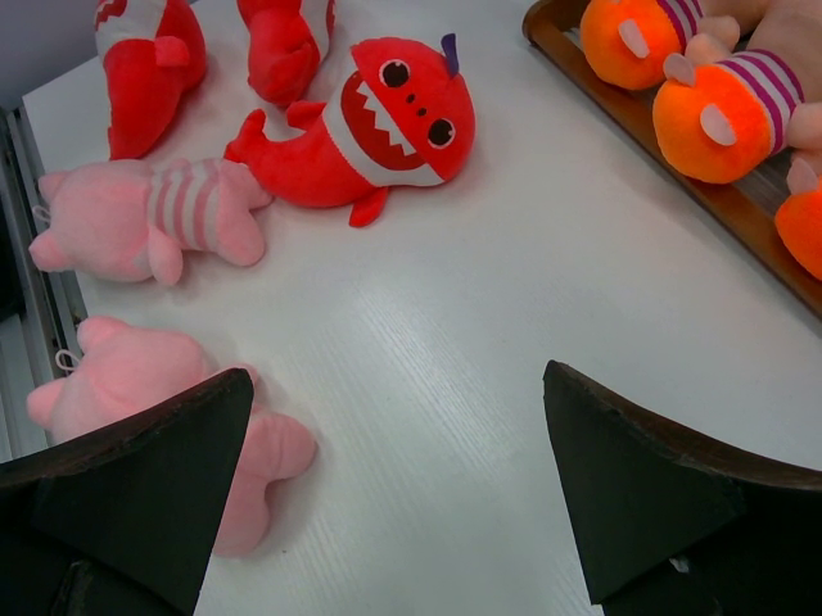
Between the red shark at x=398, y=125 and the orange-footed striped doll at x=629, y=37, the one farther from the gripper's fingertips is the orange-footed striped doll.
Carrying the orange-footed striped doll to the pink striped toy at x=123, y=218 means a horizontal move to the left in the frame.
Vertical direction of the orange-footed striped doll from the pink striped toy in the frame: up
